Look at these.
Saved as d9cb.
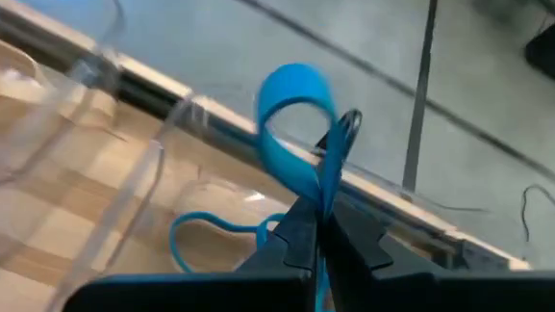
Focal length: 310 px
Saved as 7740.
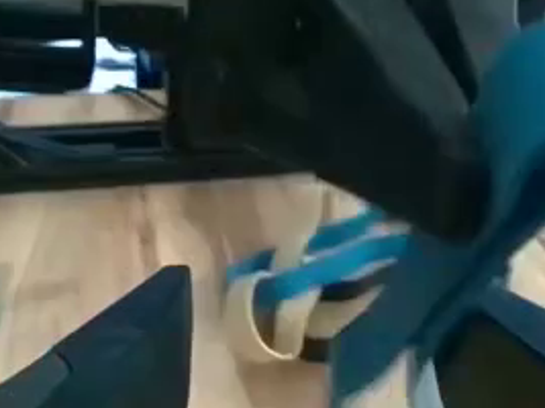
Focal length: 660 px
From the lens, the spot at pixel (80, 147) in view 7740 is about 1.6 feet away.
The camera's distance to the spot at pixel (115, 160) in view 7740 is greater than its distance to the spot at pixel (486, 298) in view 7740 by 1.3 feet.
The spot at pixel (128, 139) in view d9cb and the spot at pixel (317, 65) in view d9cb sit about 4.9 feet from each other.
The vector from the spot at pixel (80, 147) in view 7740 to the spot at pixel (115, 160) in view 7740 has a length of 0.1 feet.
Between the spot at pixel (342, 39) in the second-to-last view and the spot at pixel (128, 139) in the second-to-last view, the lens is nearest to the spot at pixel (128, 139) in the second-to-last view.
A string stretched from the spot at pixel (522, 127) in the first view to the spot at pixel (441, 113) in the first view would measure 2.5 feet.
